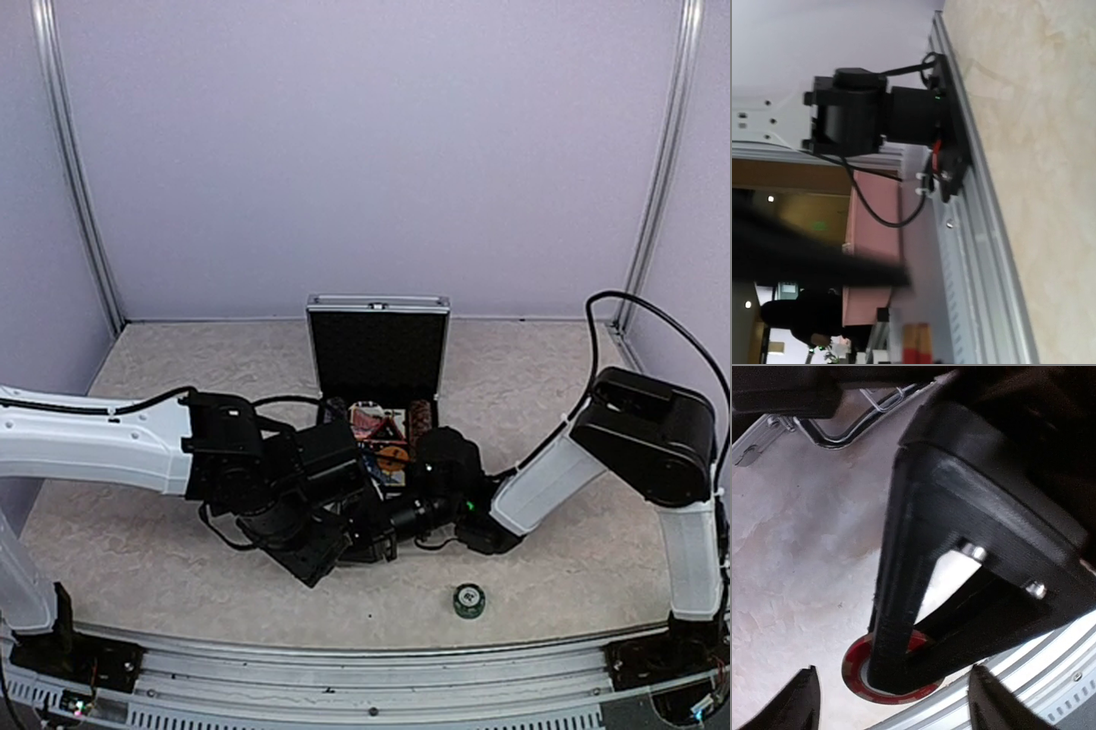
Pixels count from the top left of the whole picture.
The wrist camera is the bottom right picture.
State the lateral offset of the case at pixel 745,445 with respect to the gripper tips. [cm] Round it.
9 cm left
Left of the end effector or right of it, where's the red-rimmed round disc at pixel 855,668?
left
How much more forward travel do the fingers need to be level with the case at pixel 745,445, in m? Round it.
0.09 m
